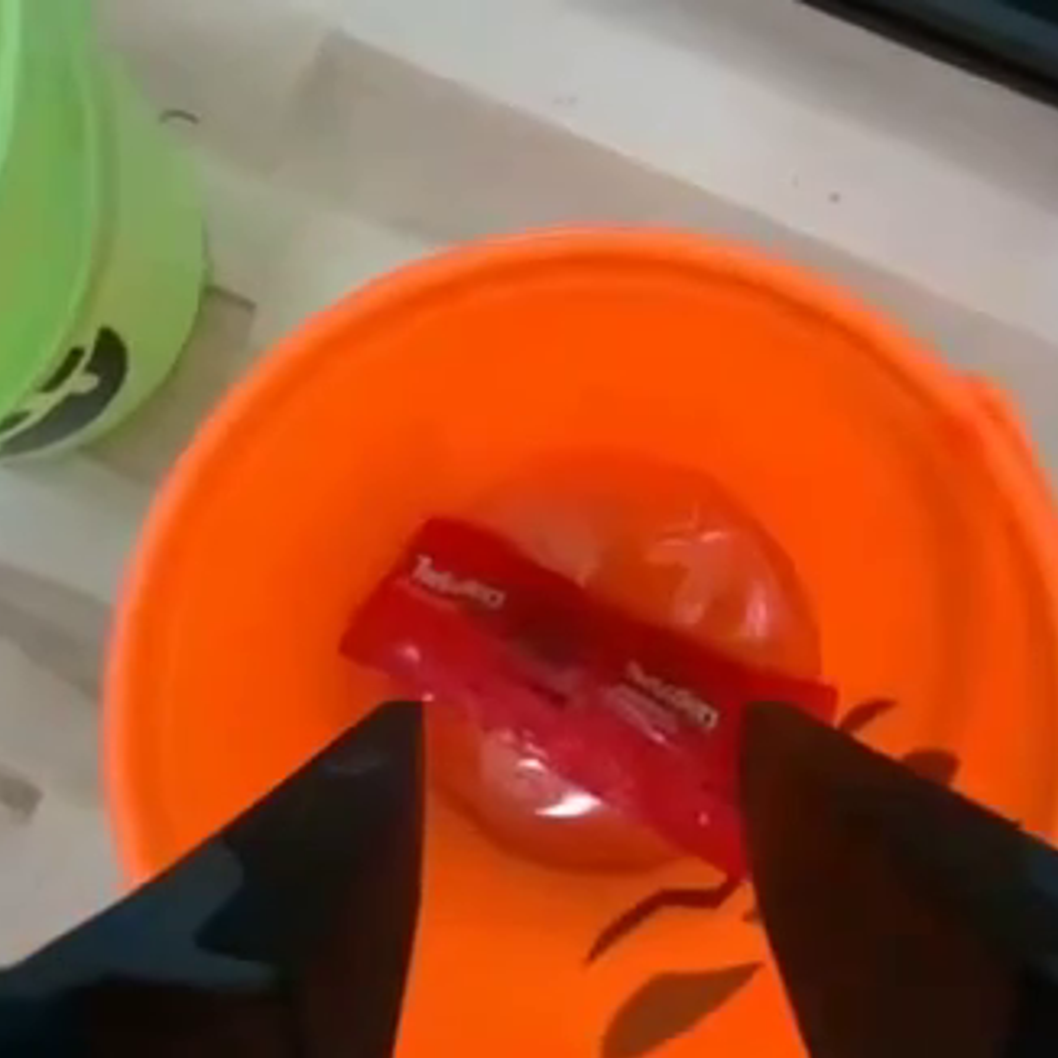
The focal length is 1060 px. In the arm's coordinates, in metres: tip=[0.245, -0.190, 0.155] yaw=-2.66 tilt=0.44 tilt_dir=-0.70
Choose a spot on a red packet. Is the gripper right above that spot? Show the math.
Red packet: pixel (618, 699)
Going straight down, the gripper lands at: (657, 688)
Gap right in the picture ~ -0.009 m
Gap up in the picture ~ -0.002 m
Picture right, in the arm's axes = (cos(yaw), sin(yaw)) = (cos(-2.66), sin(-2.66)) = (-0.886, -0.463)
Picture up, in the arm's axes = (-sin(yaw), cos(yaw)) = (0.463, -0.886)
Move = gap right * picture right + gap up * picture up = -0.009 * (-0.886, -0.463) + (-0.002) * (0.463, -0.886) = (0.007, 0.006) m
New position = tip + move = (0.245, -0.190) + (0.007, 0.006) = (0.252, -0.184) m
Length of the move = sqrt(0.007**2 + 0.006**2) = 0.009 m
Lined up (within 0.02 m)? 0.009 < 0.02, so yes
